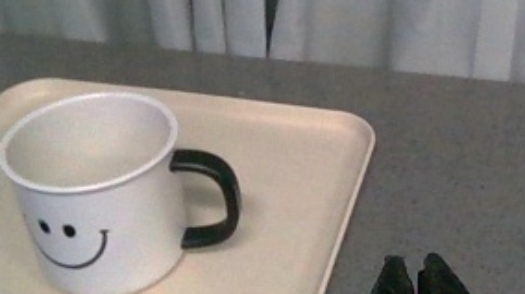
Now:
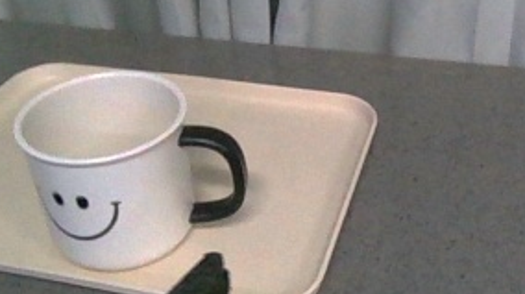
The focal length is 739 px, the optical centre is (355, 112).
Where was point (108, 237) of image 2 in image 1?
[96, 265]
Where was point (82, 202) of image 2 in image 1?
[68, 230]
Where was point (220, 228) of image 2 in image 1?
[213, 253]
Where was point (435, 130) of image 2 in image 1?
[434, 148]
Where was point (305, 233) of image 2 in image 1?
[301, 259]
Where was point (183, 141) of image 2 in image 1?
[174, 166]
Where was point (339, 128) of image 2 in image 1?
[335, 148]
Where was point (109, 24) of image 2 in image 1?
[103, 37]
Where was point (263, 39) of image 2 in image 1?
[259, 53]
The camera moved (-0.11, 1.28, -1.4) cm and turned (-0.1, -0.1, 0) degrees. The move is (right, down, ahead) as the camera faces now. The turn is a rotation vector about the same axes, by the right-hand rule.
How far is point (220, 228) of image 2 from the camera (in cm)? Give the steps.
Same point in image 1: (213, 253)
Lens distortion: small
Corrected for the turn = (213, 253) rotated by (0.1, 0.1, 0) degrees = (214, 252)
Parallax in y = 252 − 228 = 24 px
Pixels from centre = 252 − 112 = 140 px
Depth = (focal length × move down − pixels from centre × move ahead) / parallax = (739 × 1.28 − 140 × (-1.4)) / 24 = (945.92 − (-196)) / 24 = 1141.92 / 24 = 47.6 cm
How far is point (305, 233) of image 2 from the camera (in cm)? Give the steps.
Same point in image 1: (301, 259)
Lens distortion: small
Corrected for the turn = (301, 259) rotated by (0.1, 0.1, 0) degrees = (302, 258)
Parallax in y = 258 − 233 = 25 px
Pixels from centre = 258 − 112 = 146 px
Depth = (focal length × move down − pixels from centre × move ahead) / parallax = (739 × 1.28 − 146 × (-1.4)) / 25 = (945.92 − (-204.4)) / 25 = 1150.32 / 25 = 46.0 cm
